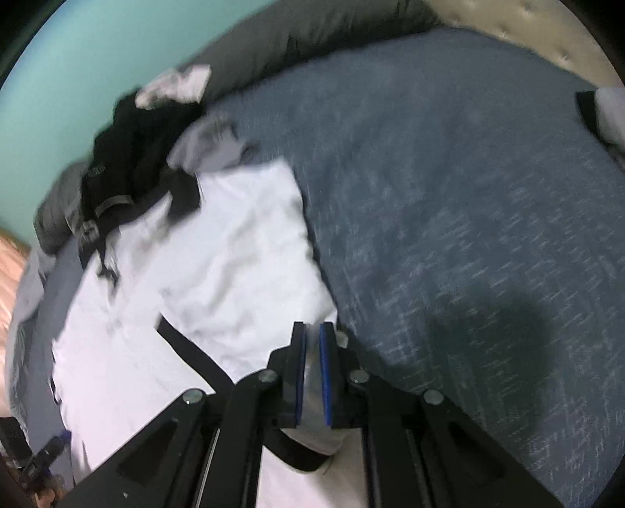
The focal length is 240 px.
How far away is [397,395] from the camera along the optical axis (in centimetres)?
7.3

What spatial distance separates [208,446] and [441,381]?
0.109 m

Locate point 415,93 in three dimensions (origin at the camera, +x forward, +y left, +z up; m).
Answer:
(0.228, -0.132, 0.226)

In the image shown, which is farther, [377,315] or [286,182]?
[286,182]

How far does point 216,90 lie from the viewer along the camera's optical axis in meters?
0.465

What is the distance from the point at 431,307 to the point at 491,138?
0.594ft

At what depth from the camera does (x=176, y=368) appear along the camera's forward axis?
150 millimetres

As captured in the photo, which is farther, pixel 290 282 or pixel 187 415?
pixel 290 282

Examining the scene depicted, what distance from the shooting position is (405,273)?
0.436 ft

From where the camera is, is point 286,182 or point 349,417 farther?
point 286,182

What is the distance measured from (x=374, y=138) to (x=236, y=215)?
0.492ft

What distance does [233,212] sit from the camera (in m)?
0.206

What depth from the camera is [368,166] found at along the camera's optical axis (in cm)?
18.6

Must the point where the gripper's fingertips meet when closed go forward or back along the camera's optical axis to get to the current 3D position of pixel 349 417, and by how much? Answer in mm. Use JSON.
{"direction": "back", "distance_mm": 62}

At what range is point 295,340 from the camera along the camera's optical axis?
0.347 feet

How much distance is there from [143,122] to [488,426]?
0.615 m

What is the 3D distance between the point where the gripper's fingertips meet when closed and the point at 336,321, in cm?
1.5

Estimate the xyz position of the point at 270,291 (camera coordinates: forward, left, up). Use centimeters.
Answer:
(14.9, 2.6, -1.4)

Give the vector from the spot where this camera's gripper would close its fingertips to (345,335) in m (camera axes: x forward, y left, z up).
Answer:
(-0.002, -0.017, 0.000)

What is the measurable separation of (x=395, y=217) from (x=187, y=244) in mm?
191

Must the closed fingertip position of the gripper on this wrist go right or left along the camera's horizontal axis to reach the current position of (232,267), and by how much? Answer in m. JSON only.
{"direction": "left", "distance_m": 0.057}

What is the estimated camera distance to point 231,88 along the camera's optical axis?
0.474 metres

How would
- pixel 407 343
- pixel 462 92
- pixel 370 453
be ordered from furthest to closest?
pixel 462 92, pixel 407 343, pixel 370 453

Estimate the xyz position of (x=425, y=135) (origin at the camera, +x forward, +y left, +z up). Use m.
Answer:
(0.184, -0.107, 0.127)

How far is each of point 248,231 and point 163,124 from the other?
1.207 feet

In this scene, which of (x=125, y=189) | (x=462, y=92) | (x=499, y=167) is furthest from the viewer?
(x=125, y=189)

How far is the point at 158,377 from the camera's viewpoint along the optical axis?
0.152 meters
